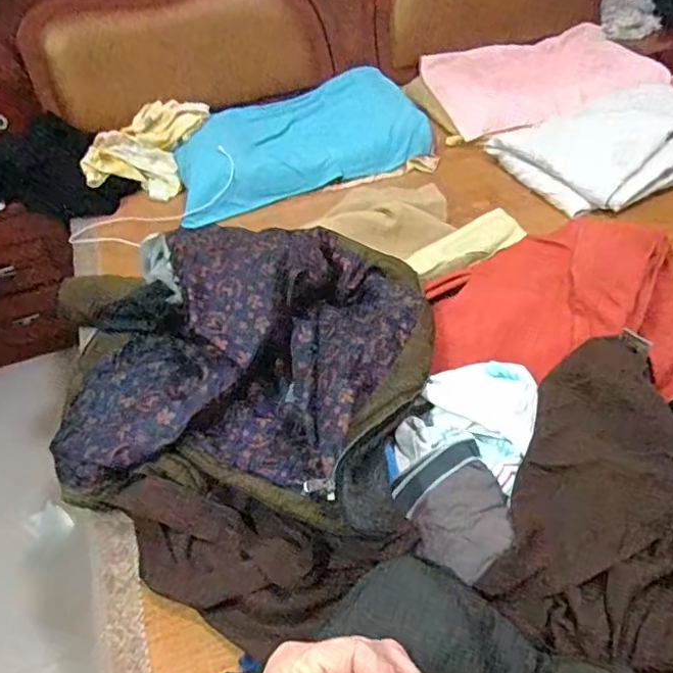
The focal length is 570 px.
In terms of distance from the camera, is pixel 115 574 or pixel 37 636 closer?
pixel 115 574

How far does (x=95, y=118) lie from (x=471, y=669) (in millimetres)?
1693

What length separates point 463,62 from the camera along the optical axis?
5.740ft

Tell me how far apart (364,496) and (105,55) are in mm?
1550

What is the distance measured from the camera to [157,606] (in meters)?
0.689

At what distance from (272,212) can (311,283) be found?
53.0 cm

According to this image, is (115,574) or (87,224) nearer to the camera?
(115,574)

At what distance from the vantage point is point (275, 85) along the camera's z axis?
1.776 meters

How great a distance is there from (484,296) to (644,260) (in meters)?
0.230

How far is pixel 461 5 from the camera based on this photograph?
1733 millimetres

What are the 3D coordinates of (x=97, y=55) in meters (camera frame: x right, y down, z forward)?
(-0.656, -0.770, 1.598)

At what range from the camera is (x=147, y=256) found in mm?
1027

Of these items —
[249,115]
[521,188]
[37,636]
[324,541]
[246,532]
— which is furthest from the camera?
[249,115]

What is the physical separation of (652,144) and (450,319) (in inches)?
31.43

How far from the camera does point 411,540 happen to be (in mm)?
614

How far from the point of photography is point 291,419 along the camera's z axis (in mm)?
797

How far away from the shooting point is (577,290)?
2.703 ft

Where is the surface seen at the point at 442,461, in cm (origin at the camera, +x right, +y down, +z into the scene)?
(13.1, 15.4, 69.6)

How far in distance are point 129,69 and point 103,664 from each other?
154.9cm

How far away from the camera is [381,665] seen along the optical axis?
11.26 inches

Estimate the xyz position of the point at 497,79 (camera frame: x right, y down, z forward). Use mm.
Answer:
(473, -753, 1683)

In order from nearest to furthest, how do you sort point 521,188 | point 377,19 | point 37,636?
point 37,636, point 521,188, point 377,19
